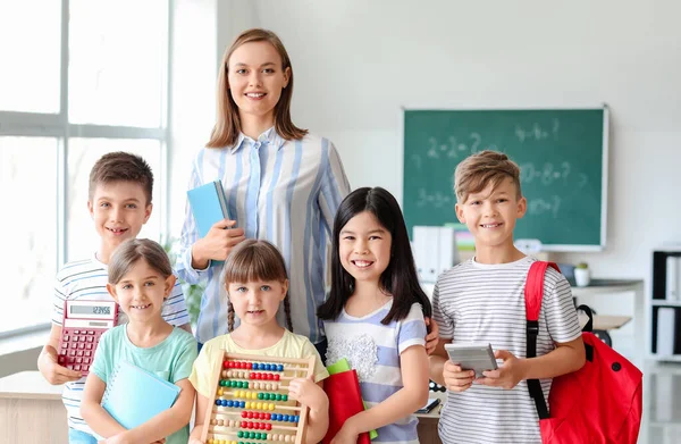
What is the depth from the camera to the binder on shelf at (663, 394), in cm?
593.8
